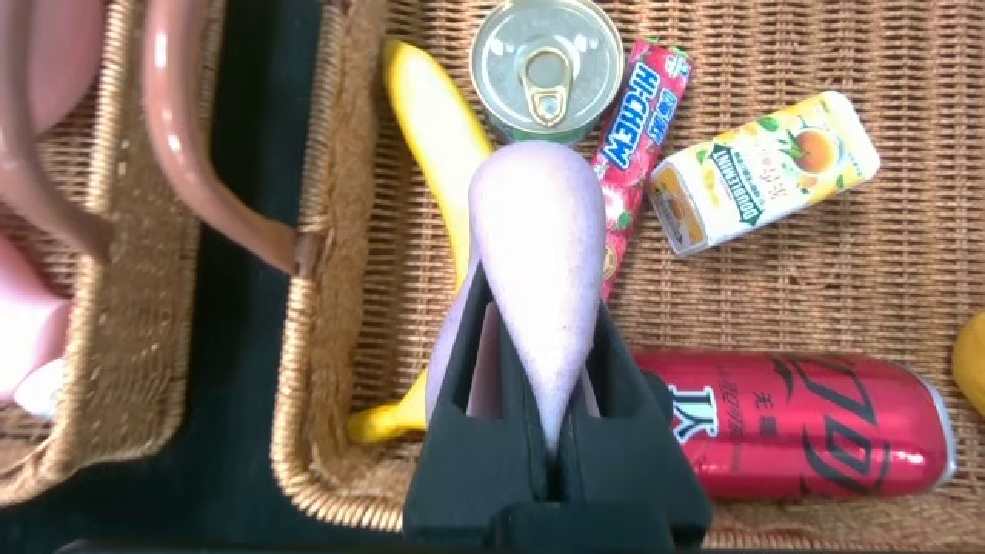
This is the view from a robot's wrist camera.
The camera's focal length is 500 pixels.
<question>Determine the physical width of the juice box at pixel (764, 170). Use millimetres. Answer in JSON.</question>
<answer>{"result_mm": 42}</answer>
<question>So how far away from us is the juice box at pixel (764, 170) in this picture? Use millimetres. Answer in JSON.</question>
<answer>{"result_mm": 202}</answer>
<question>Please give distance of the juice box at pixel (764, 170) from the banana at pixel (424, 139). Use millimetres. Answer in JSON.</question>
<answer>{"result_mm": 140}</answer>
